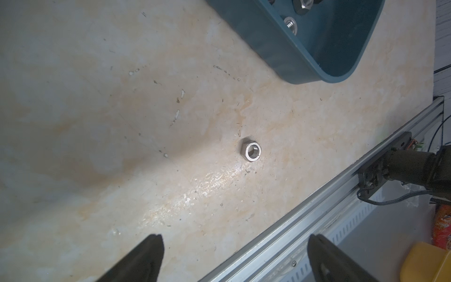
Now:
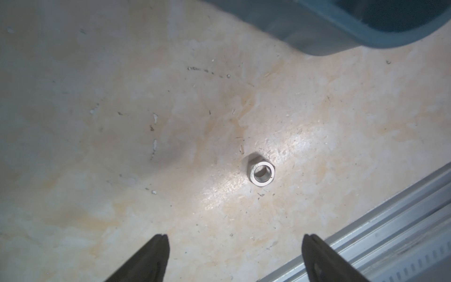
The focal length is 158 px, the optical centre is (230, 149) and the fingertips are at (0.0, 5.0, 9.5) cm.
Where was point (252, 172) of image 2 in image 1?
[247, 149]
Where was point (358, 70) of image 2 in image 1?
[307, 99]
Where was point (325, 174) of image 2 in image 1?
[287, 162]
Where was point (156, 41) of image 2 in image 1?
[196, 41]
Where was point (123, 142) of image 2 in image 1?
[151, 106]
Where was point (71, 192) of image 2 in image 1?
[83, 141]
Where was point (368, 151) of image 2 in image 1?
[311, 151]
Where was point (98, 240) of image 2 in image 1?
[95, 198]
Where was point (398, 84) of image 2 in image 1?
[325, 113]
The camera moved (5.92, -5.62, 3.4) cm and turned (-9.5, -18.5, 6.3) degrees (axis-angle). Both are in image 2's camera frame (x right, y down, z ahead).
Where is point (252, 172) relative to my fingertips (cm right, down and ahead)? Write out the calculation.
Same point in image 1: (247, 149)
Lens distortion: small
Without the rotation = (247, 149) rotated by (9.5, 18.5, -6.3) degrees = (302, 116)
Parallax in y = 116 - 172 = -56 px
Pixels from centre = 116 - 149 = -33 px
Depth = (focal length * move down - pixels from centre * move ahead) / parallax = (158 * (-5.62) - (-33) * 3.4) / (-56) = (-887.96 - (-112.2)) / (-56) = -775.76 / (-56) = 13.9 cm
Right of the camera = (x - centre x) * depth / focal length = (252 - 230) * 13.9 / 158 = 1.9 cm
Down from the camera = (y - centre y) * depth / focal length = (172 - 149) * 13.9 / 158 = 2.0 cm
From the fingertips = (right, down, depth) - fingertips = (1.9, 2.0, 13.9) - (0.0, 5.0, 9.5) = (1.9, -3.0, 4.4) cm
Between the fingers? no
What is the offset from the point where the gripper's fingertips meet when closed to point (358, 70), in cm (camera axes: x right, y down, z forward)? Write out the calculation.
Same point in image 1: (307, 99)
Lens distortion: small
Without the rotation = (307, 99) rotated by (9.5, 18.5, -6.3) degrees = (386, 35)
Parallax in y = 35 - 70 = -35 px
Pixels from centre = 35 - 149 = -114 px
Depth = (focal length * move down - pixels from centre * move ahead) / parallax = (158 * (-5.62) - (-114) * 3.4) / (-35) = (-887.96 - (-387.6)) / (-35) = -500.36 / (-35) = 14.3 cm
Right of the camera ≈ 11.5 cm
Down from the camera ≈ -6.7 cm
From the fingertips = (right, down, depth) - fingertips = (11.5, -6.7, 14.3) - (0.0, 5.0, 9.5) = (11.5, -11.7, 4.8) cm
Between the fingers? no
